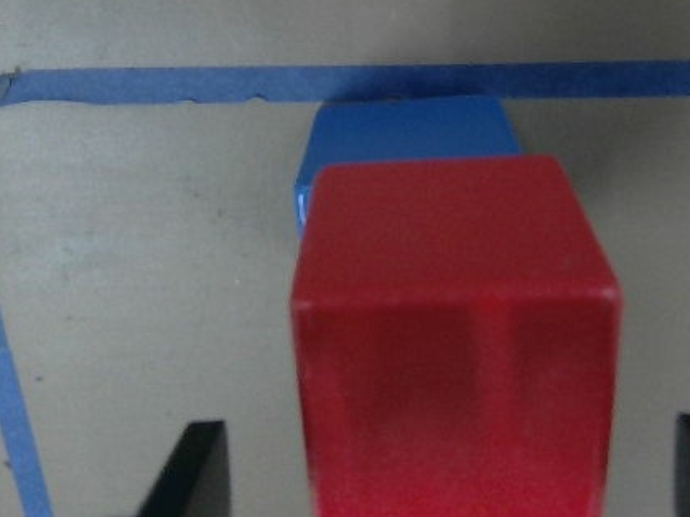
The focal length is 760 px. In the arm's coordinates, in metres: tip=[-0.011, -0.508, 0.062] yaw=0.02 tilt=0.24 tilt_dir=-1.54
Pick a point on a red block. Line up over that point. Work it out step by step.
Red block: pixel (458, 297)
Where the gripper would land: (431, 281)
Offset right in the picture ≈ 0.000 m
Offset up in the picture ≈ 0.051 m (measured parallel to the ground, though from here the point appears below the landing spot)
Picture right, in the arm's axes = (cos(yaw), sin(yaw)) = (cos(0.02), sin(0.02)) = (1.000, 0.020)
Picture up, in the arm's axes = (-sin(yaw), cos(yaw)) = (-0.020, 1.000)
Move = offset right × picture right + offset up × picture up = 0.000 × (1.000, 0.020) + 0.051 × (-0.020, 1.000) = (-0.001, 0.051) m
New position = tip + move = (-0.011, -0.508) + (-0.001, 0.051) = (-0.012, -0.457) m
Distance to move = √((-0.001)² + 0.051²) = 0.051 m
Already lined up (within 0.02 m)? 0.051 ≥ 0.02, so no
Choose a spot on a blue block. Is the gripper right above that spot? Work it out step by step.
Blue block: pixel (458, 127)
Where the gripper would land: (431, 281)
Offset right in the picture ≈ 0.005 m
Offset up in the picture ≈ 0.056 m
Picture right, in the arm's axes = (cos(yaw), sin(yaw)) = (cos(0.02), sin(0.02)) = (1.000, 0.020)
Picture up, in the arm's axes = (-sin(yaw), cos(yaw)) = (-0.020, 1.000)
Move = offset right × picture right + offset up × picture up = 0.005 × (1.000, 0.020) + 0.056 × (-0.020, 1.000) = (0.004, 0.056) m
New position = tip + move = (-0.011, -0.508) + (0.004, 0.056) = (-0.007, -0.452) m
Distance to move = √(0.004² + 0.056²) = 0.056 m
Lined up (within 0.02 m)? 0.056 ≥ 0.02, so no
